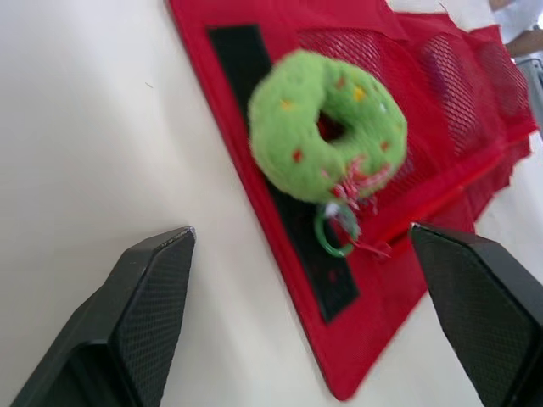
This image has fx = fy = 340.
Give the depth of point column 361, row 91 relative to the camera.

It's 0.121 m away.

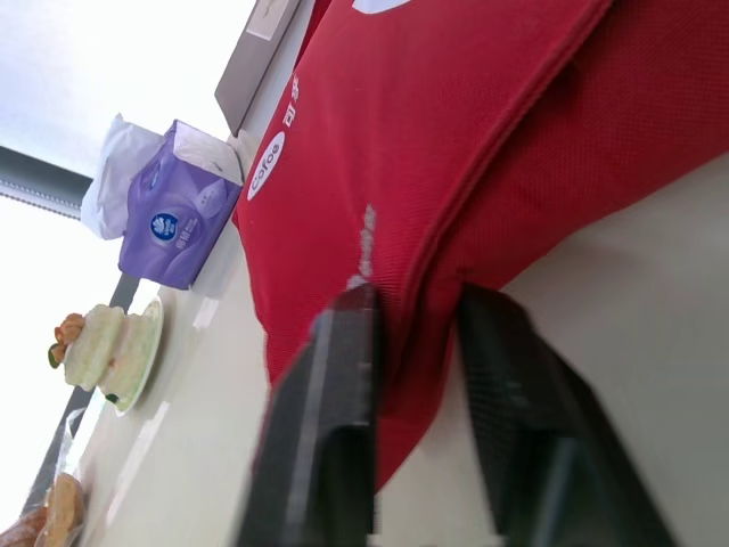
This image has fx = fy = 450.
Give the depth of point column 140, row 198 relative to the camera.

It's 0.364 m away.

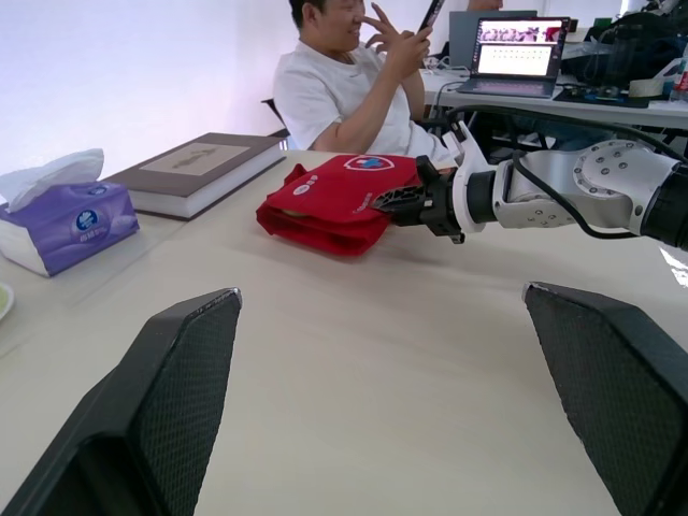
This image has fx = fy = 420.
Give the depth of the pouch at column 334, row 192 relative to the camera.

It's 0.464 m away.

